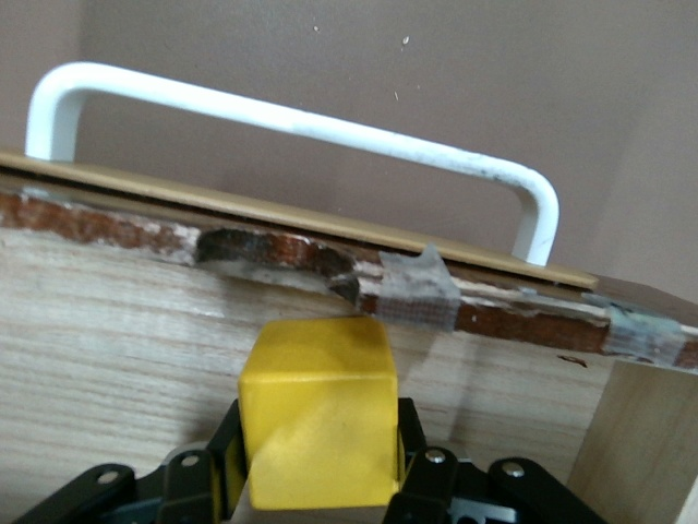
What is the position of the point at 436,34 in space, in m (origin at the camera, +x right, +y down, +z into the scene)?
(0.052, -0.139, 0.255)

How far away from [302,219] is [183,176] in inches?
7.20

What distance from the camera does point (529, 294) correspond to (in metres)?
0.11

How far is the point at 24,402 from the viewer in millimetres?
172

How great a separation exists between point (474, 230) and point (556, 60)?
0.12 metres

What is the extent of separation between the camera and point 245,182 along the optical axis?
0.890ft

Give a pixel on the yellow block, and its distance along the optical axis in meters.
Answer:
(317, 409), 0.133 meters

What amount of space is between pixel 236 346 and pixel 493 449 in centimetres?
12.4

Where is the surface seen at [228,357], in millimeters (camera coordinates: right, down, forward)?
(-50, 38, 172)

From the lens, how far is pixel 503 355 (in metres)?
0.18

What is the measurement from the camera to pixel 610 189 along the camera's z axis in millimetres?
288

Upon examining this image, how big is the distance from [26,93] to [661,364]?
33.2cm

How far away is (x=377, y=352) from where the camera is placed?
0.14 metres

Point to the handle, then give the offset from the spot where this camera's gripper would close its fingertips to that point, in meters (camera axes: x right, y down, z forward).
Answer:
(295, 126), offset (-0.005, -0.099, -0.043)

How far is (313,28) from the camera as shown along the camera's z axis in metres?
0.25

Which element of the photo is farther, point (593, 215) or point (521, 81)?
point (593, 215)

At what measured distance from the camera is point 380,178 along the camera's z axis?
0.905ft

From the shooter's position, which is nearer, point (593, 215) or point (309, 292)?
point (309, 292)

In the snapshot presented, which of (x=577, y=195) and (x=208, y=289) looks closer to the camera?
(x=208, y=289)
